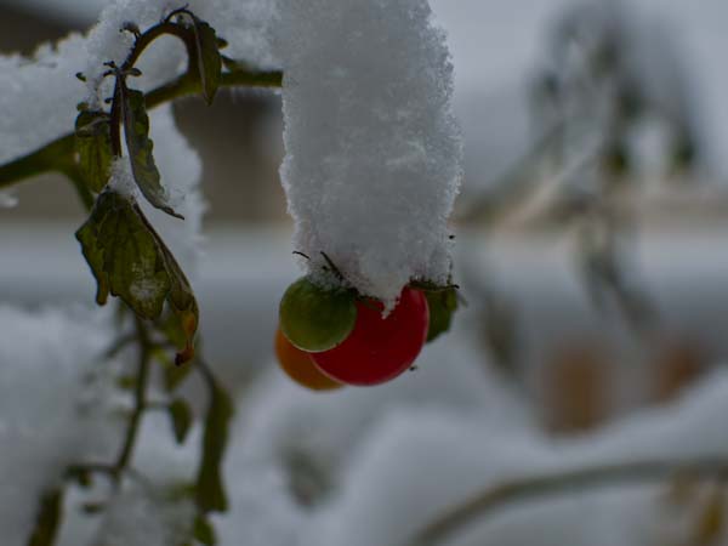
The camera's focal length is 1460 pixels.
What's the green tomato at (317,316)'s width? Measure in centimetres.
1.5 centimetres
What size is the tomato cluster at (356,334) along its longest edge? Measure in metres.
0.036 metres
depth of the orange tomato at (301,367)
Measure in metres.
0.335 metres
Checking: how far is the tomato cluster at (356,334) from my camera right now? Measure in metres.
0.306 metres
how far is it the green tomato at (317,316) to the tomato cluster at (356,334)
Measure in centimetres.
1.7 centimetres
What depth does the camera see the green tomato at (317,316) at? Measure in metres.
0.292 metres
